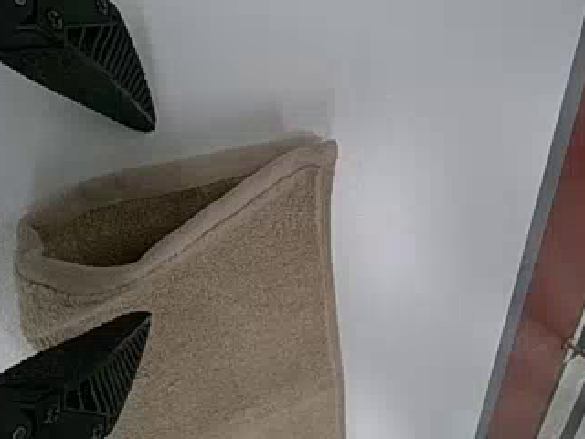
The surface at [289, 299] and the towel at [238, 302] are 3.6 cm apart.
Looking through the camera, the towel at [238, 302] is about 24.2 cm away.
The surface at [382, 74] is at a depth of 22.9 cm.
The surface at [490, 196] is at a depth of 32.7 cm.
A straight line from the surface at [490, 196] to the surface at [554, 183] would be 196.3 cm long.
The surface at [289, 299] appears at a camera distance of 26.0 cm.
